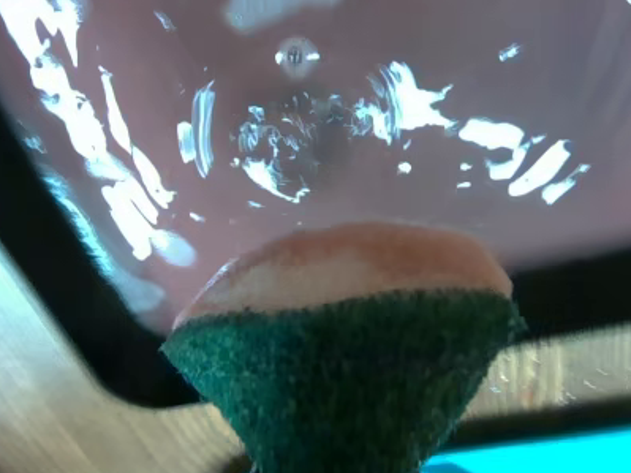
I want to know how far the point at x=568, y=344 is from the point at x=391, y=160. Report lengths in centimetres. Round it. 13 cm
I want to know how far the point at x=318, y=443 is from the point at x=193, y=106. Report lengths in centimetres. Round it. 15 cm
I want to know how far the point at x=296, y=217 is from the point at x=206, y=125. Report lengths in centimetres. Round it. 5 cm
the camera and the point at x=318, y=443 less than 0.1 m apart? yes
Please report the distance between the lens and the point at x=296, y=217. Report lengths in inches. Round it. 8 in
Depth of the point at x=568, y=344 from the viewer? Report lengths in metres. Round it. 0.24 m
